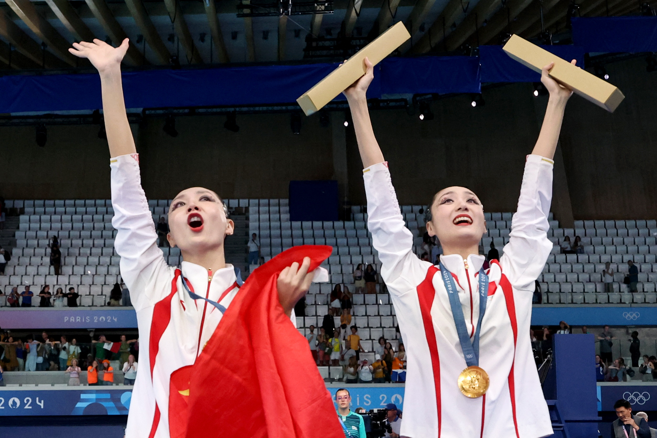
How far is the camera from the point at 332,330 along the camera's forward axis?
15219 millimetres

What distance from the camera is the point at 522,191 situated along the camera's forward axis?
9.97ft

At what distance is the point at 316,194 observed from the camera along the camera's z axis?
21.1 meters

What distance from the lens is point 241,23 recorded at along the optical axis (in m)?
17.2

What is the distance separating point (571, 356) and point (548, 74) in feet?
19.5

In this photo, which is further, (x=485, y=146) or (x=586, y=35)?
(x=485, y=146)

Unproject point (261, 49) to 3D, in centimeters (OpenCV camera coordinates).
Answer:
(-191, -482, 1897)

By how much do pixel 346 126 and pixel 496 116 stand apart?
5.29 metres

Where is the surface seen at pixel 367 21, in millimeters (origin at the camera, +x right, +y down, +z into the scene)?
(1003, -5126, 17312)

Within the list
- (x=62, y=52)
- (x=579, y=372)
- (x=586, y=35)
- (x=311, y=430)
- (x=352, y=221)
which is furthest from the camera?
(x=352, y=221)

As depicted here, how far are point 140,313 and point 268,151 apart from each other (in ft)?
69.2

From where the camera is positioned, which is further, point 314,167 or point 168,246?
point 314,167

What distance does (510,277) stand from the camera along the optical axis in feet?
9.79

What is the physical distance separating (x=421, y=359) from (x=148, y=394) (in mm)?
1122

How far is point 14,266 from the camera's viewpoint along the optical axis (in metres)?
18.2

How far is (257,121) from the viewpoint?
23.8 metres

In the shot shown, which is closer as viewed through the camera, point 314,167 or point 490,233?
point 490,233

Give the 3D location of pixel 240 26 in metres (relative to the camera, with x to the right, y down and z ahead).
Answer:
(-2.29, -5.02, 17.36)

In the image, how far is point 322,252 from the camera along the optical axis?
2.57 metres

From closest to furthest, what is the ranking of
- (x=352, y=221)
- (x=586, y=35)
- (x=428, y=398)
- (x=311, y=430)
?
1. (x=311, y=430)
2. (x=428, y=398)
3. (x=586, y=35)
4. (x=352, y=221)

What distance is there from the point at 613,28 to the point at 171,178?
15085 mm

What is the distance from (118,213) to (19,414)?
10299mm

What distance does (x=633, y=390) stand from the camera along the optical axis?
11.4 metres
